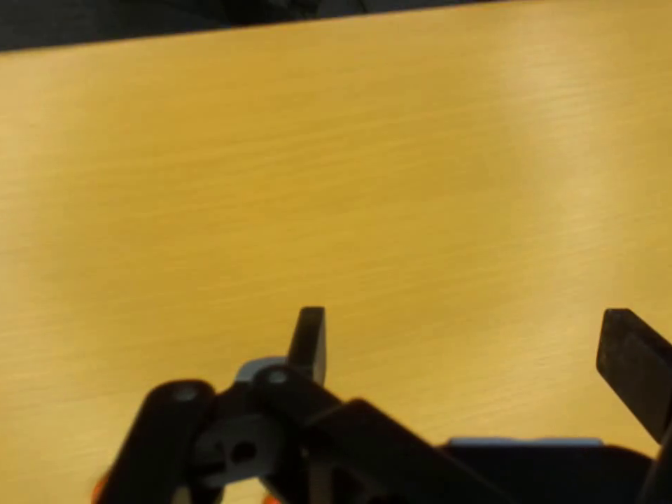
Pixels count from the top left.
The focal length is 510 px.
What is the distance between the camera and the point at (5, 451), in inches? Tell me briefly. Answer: 14.4 inches.
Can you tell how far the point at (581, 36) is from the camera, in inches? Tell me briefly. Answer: About 13.2 inches.
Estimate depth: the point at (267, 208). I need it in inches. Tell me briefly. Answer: I'd estimate 13.4 inches.
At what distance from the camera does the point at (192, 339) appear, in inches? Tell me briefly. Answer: It's roughly 14.1 inches from the lens.
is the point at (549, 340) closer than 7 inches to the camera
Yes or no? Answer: No.
